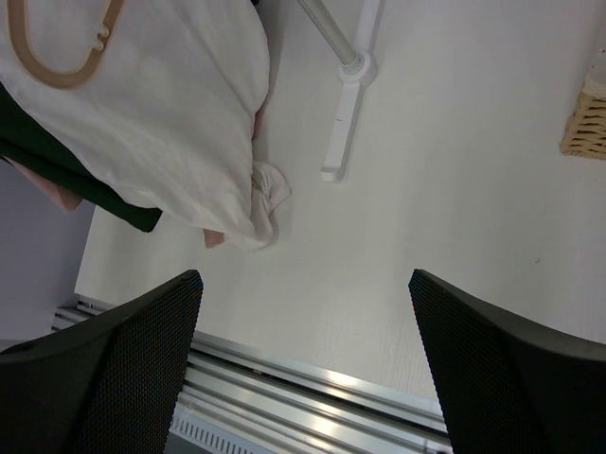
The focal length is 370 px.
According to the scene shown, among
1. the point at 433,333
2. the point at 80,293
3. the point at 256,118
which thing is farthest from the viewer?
the point at 80,293

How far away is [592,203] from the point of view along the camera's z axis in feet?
1.369

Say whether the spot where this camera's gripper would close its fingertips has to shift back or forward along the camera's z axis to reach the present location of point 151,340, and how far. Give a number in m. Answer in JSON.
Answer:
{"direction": "back", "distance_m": 0.045}

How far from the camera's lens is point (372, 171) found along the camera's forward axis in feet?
1.792

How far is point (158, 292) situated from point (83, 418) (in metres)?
0.048

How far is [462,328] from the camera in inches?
3.92

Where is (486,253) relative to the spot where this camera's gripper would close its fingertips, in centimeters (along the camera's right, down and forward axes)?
(22.4, 0.8, 30.8)

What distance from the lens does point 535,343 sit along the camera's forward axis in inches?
2.91

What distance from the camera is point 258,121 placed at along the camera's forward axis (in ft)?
2.174

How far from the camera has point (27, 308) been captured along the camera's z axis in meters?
0.778

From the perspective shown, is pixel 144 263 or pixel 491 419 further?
pixel 144 263

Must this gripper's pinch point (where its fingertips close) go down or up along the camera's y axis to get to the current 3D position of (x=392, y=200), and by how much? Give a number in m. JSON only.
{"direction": "up", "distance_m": 0.062}

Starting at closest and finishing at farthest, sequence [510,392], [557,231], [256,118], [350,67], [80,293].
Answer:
[510,392], [557,231], [350,67], [256,118], [80,293]

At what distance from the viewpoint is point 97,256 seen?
2.624 feet

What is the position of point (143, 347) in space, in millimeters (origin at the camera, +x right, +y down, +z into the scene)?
(-44, 31, 99)

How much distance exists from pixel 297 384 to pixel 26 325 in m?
0.629

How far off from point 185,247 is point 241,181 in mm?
207

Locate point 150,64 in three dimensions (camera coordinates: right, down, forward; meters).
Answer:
(-0.216, -0.230, 0.508)

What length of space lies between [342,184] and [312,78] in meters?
0.206

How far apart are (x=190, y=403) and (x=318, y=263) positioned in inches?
12.72

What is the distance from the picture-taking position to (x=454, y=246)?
1.559ft

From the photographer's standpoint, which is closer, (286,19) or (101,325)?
(101,325)

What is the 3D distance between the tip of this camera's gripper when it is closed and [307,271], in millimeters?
416

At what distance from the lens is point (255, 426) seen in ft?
1.808

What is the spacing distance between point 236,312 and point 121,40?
0.421 m

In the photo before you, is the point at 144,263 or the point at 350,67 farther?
the point at 144,263

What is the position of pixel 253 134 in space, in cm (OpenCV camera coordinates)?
(-9.5, -17.2, 66.2)
